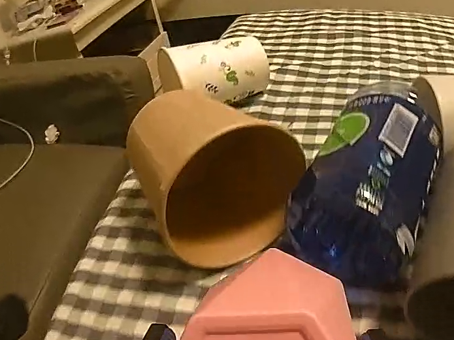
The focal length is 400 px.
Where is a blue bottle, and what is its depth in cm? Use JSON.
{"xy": [360, 200], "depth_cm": 17.4}
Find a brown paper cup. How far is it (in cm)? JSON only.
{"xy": [219, 173], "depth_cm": 27.7}
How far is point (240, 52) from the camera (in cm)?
30.7
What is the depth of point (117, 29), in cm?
110.3
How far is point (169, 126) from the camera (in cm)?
20.7
